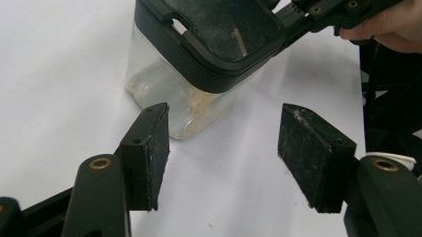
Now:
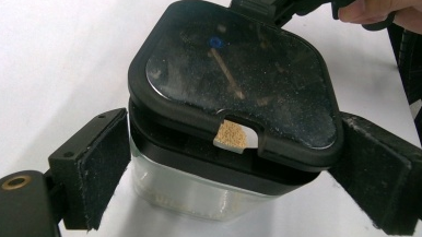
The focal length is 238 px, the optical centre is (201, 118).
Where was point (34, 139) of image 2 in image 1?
[61, 46]
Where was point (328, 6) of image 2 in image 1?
hidden
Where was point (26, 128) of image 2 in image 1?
[55, 38]
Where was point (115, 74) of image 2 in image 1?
[127, 15]
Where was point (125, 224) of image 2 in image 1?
[125, 114]
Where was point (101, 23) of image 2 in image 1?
out of view
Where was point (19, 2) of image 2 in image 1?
out of view
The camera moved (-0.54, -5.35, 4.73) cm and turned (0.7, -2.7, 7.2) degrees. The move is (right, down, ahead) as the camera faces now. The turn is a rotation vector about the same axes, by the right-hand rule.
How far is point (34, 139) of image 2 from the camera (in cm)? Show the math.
Match in image 1: (61, 46)
Lens distortion: small
With the camera's turn undone = (61, 46) rotated by (-0.7, 2.7, -7.2) degrees = (69, 68)
Disparity in y = 68 - 139 = -71 px
Pixels from centre = 68 - 118 = -50 px
Depth = (focal length * move down - pixels from centre * move ahead) / disparity = (238 * (-5.35) - (-50) * 4.73) / (-71) = (-1273.3 - (-236.5)) / (-71) = -1036.8 / (-71) = 14.6 cm
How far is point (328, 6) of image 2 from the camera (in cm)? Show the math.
Match in image 1: hidden, so can't triangulate
Depth by eye ≈ 32.3 cm
